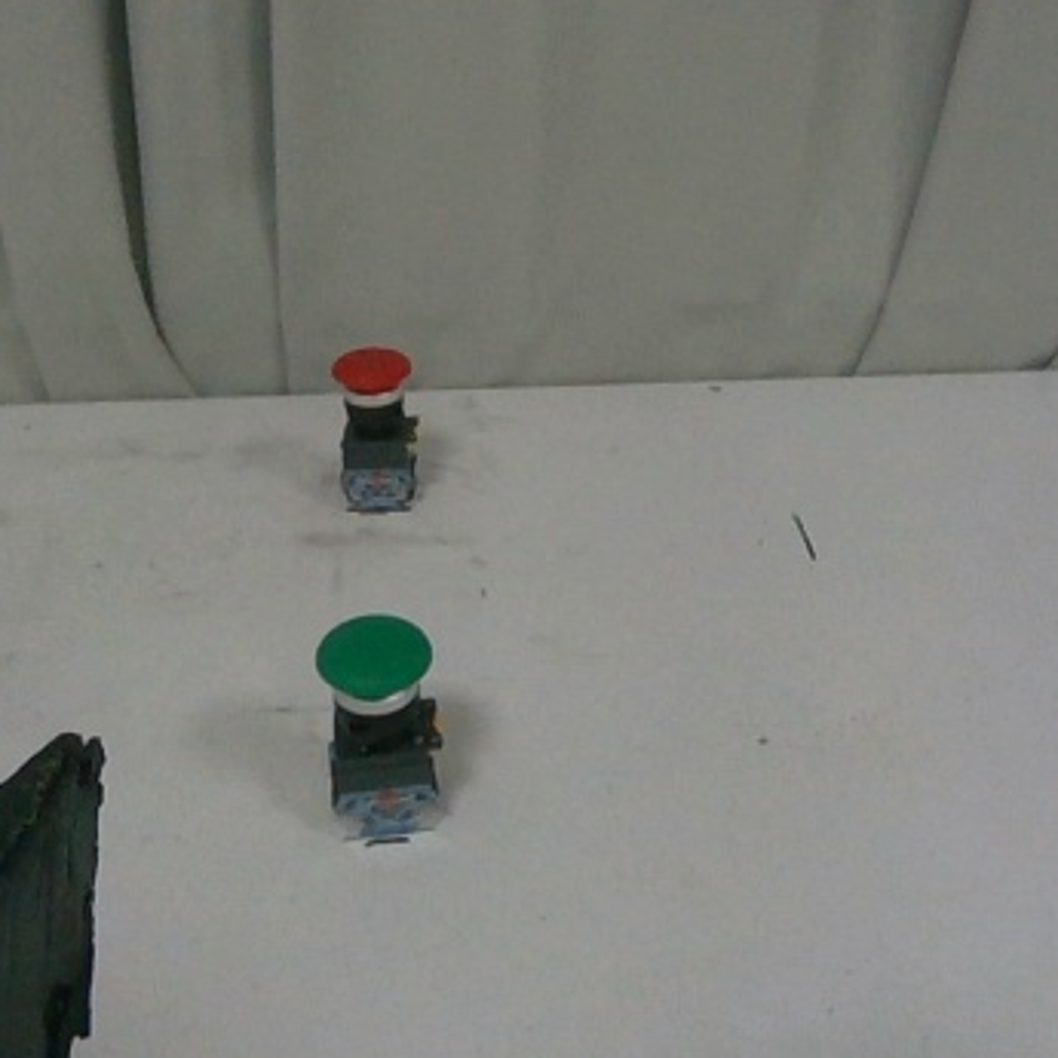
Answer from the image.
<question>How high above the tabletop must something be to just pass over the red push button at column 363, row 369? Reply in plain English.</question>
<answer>It reaches 0.075 meters.</answer>
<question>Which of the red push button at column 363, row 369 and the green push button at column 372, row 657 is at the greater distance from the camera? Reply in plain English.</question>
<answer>The red push button, by depth.</answer>
